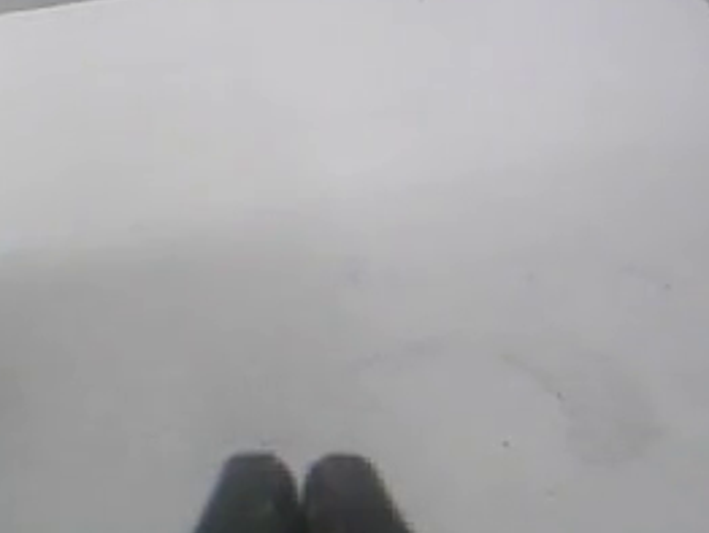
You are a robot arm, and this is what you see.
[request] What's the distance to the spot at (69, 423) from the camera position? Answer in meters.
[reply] Approximately 0.420 m.
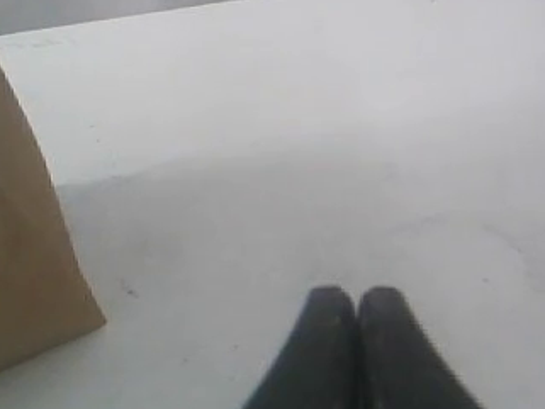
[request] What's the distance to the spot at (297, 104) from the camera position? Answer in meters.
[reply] Approximately 0.556 m.
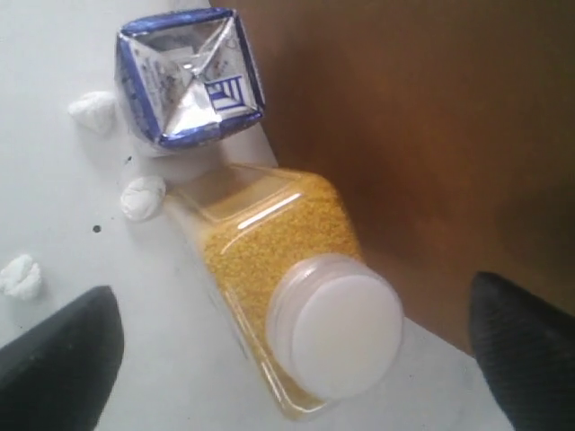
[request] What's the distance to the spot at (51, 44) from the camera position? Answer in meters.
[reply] Approximately 0.231 m.
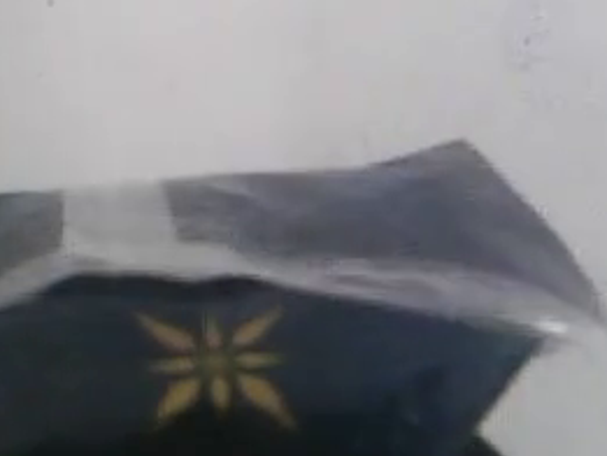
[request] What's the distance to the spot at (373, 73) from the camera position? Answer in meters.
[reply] Approximately 0.227 m.
